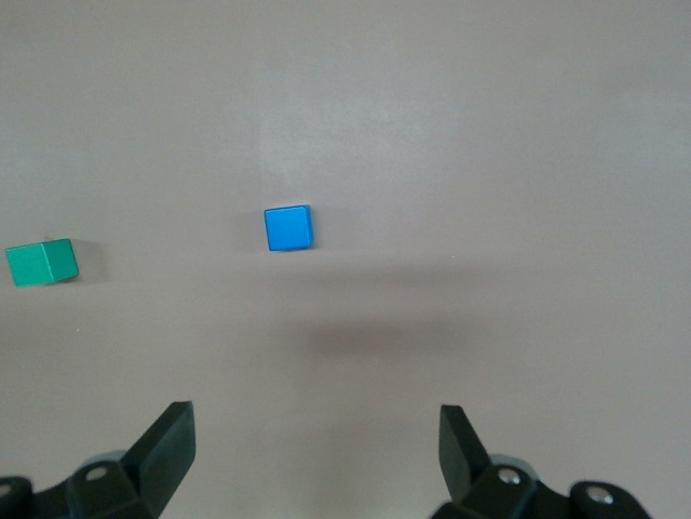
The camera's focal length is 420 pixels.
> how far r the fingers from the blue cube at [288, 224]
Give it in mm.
about 352 millimetres
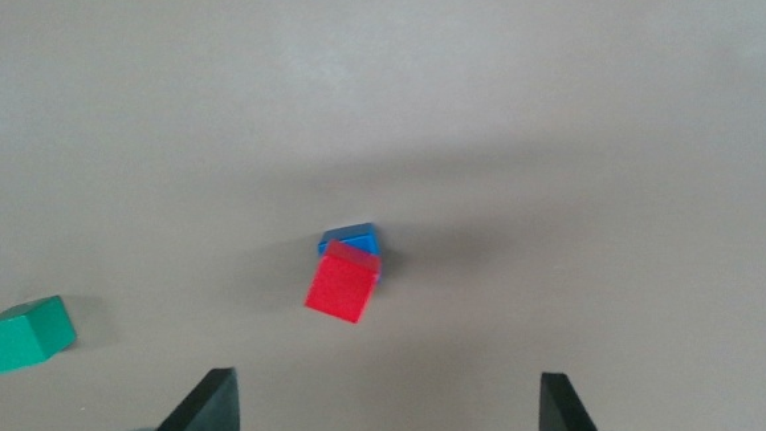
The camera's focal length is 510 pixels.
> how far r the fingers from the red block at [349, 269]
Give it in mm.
about 268 millimetres
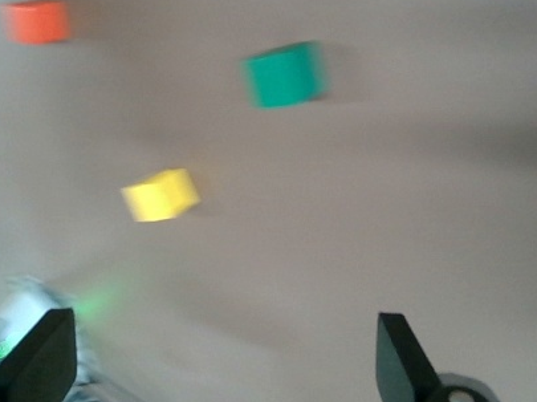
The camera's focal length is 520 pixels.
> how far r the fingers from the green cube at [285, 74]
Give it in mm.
about 316 millimetres
